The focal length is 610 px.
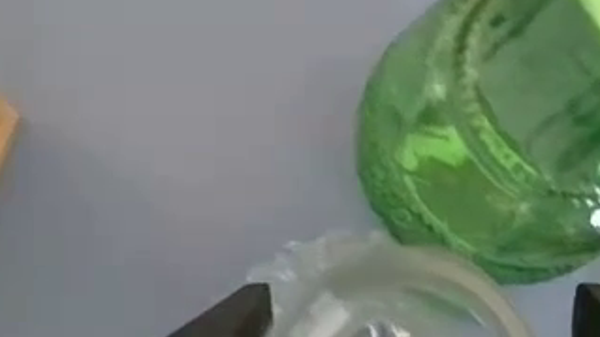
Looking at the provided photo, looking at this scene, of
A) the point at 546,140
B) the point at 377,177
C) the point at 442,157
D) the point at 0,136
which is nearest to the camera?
the point at 546,140

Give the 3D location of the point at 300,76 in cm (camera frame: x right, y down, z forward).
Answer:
(0.1, -2.9, 20.1)

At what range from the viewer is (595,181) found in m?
0.109

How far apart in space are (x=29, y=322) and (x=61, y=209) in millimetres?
34

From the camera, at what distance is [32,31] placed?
0.661 feet

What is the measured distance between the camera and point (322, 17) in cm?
20.6

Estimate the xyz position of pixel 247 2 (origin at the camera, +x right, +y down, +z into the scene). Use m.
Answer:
(-0.016, -0.054, 0.206)

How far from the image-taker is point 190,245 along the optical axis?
0.188m

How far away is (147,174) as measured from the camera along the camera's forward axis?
19.2 centimetres

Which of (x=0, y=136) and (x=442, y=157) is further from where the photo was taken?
(x=0, y=136)

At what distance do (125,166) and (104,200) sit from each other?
0.012m

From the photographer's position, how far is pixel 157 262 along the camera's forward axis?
0.611 feet

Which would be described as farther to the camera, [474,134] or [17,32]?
[17,32]

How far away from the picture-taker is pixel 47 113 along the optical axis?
0.196 m

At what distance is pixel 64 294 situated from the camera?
0.601 ft

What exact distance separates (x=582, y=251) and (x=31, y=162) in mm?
157

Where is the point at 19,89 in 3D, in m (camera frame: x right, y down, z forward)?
(-0.084, -0.024, 0.197)

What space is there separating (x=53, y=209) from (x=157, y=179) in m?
0.031

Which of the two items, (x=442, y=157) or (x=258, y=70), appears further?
(x=258, y=70)

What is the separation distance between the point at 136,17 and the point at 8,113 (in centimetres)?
4.8

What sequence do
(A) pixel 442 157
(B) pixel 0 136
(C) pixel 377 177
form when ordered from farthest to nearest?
(B) pixel 0 136, (C) pixel 377 177, (A) pixel 442 157

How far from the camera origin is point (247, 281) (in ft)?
0.608
